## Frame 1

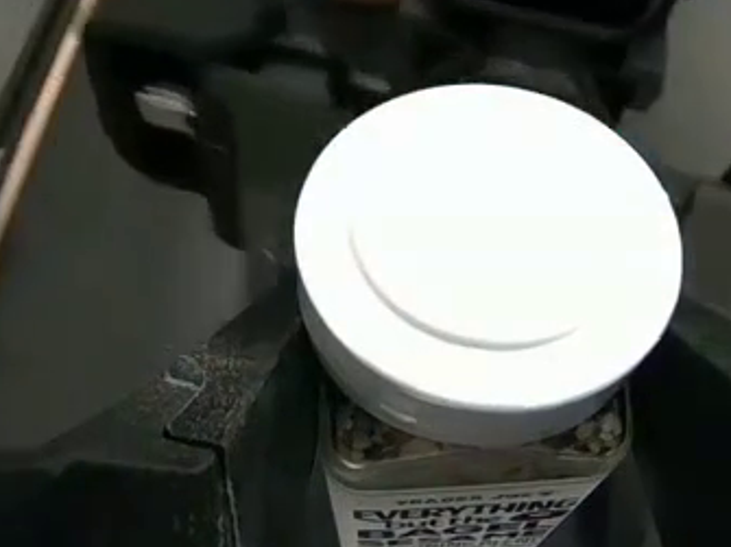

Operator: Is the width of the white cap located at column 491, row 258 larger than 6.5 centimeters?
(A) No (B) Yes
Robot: (A)
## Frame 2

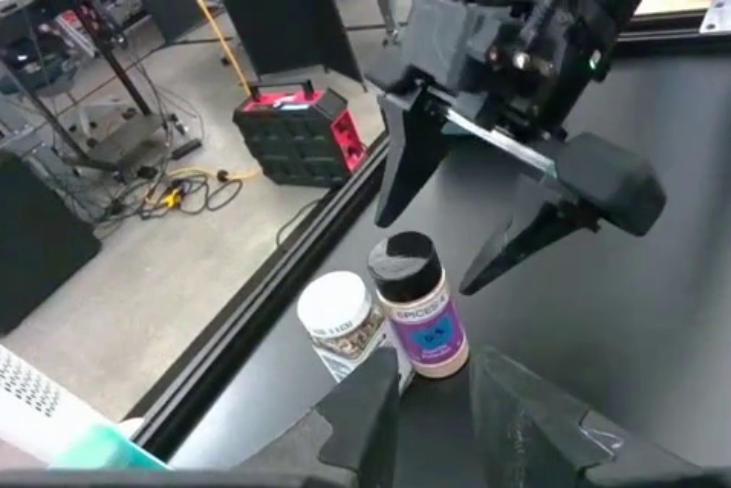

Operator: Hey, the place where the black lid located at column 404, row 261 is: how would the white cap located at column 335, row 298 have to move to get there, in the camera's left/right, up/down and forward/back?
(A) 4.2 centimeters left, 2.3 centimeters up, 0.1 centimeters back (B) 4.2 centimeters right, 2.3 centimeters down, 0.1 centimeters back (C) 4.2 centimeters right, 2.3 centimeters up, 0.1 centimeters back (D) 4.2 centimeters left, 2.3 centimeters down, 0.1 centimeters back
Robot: (C)
